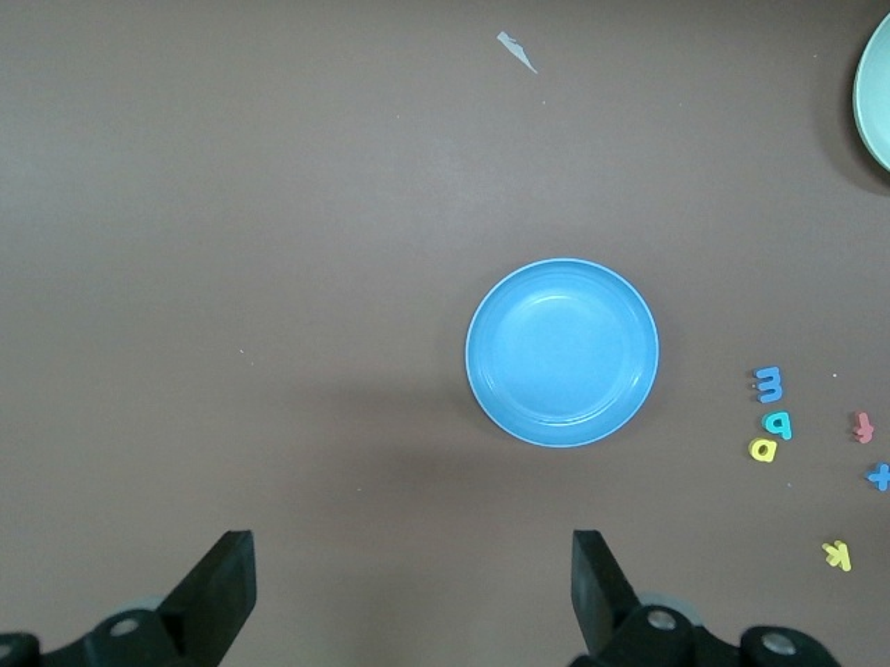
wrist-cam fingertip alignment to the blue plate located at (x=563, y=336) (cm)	right by 13.0, up by 3.0
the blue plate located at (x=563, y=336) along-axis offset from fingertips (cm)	40.6
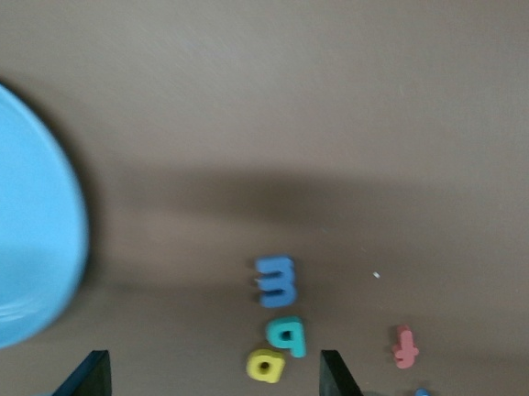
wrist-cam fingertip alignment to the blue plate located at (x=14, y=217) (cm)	left by 14.0, up by 6.0
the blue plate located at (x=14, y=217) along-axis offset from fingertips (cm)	7.7
